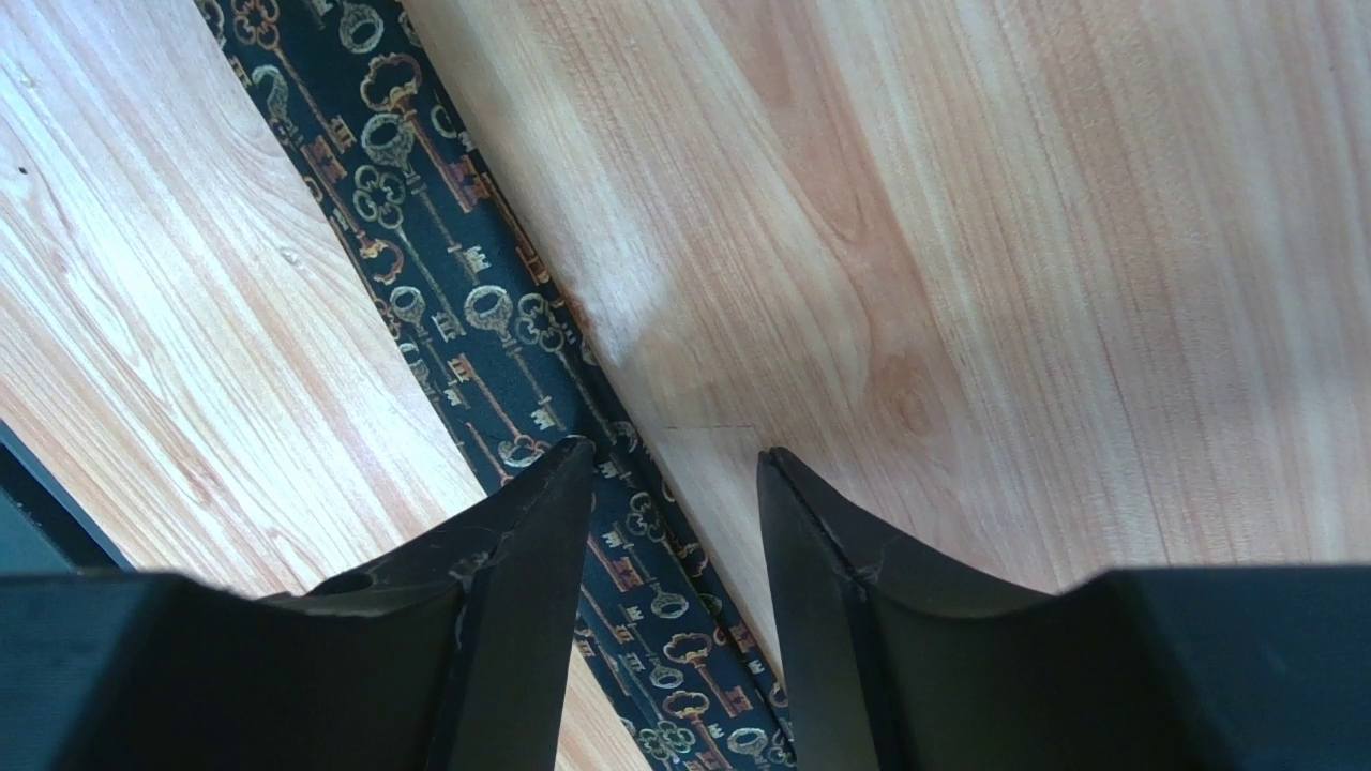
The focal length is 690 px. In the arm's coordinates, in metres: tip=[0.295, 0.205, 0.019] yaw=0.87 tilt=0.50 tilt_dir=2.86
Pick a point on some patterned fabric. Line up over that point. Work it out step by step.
Patterned fabric: pixel (326, 55)
Spot straight below the gripper: (682, 445)
Gap right in the picture ~ -0.063 m
Gap up in the picture ~ 0.081 m
Picture right, in the arm's axes = (cos(yaw), sin(yaw)) = (cos(0.87), sin(0.87)) = (0.645, 0.764)
Picture up, in the arm's axes = (-sin(yaw), cos(yaw)) = (-0.764, 0.645)
Move = gap right * picture right + gap up * picture up = -0.063 * (0.645, 0.764) + 0.081 * (-0.764, 0.645) = (-0.103, 0.004) m
Target = tip + move = (0.295, 0.205) + (-0.103, 0.004) = (0.192, 0.209) m
Distance to move = sqrt((-0.103)**2 + 0.004**2) = 0.103 m
Already lined up (within 0.02 m)? 0.103 >= 0.02, so no
